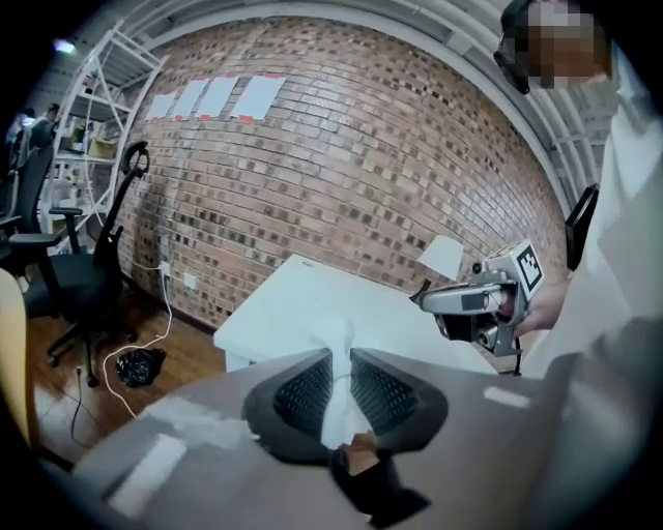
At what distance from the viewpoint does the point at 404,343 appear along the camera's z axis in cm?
36.7

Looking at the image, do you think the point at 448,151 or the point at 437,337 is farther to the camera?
the point at 448,151

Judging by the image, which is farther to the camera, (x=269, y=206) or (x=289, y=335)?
(x=269, y=206)

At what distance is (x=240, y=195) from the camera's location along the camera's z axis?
68.1 cm

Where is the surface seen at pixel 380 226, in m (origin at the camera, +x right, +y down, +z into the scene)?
(0.228, -0.220, 0.757)

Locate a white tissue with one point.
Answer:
[338, 404]

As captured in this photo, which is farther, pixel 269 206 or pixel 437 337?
pixel 269 206

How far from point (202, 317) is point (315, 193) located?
1094 mm

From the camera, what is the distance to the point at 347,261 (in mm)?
805

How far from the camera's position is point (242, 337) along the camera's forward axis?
0.22 m

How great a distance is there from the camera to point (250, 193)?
0.68 m

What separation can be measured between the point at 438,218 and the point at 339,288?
68.0 centimetres

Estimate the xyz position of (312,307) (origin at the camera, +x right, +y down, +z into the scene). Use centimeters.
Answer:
(-5.8, 9.6, 38.7)

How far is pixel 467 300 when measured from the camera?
156 mm

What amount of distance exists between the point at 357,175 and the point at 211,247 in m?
0.87

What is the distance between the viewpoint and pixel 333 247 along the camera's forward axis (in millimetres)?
781

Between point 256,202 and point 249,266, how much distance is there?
0.34 m

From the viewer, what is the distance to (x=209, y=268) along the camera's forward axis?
0.78 meters
